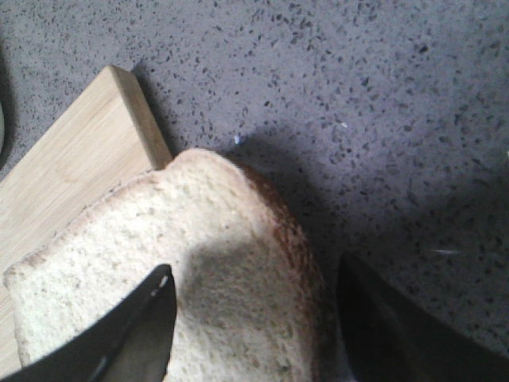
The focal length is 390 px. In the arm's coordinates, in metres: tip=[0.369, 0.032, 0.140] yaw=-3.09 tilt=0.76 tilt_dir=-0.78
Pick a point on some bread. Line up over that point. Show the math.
Bread: pixel (205, 216)
Spot straight below the gripper: (262, 289)
Gap right in the picture ≈ -0.020 m
Gap up in the picture ≈ 0.022 m
Picture right, in the arm's axes = (cos(yaw), sin(yaw)) = (cos(-3.09), sin(-3.09)) = (-0.999, -0.052)
Picture up, in the arm's axes = (-sin(yaw), cos(yaw)) = (0.052, -0.999)
Move = gap right × picture right + gap up × picture up = -0.020 × (-0.999, -0.052) + 0.022 × (0.052, -0.999) = (0.021, -0.021) m
Target = tip + move = (0.369, 0.032) + (0.021, -0.021) = (0.390, 0.011) m
Length of the move = √(0.021² + (-0.021)²) = 0.030 m
Lined up before the move (within 0.02 m)? 0.030 ≥ 0.02, so no
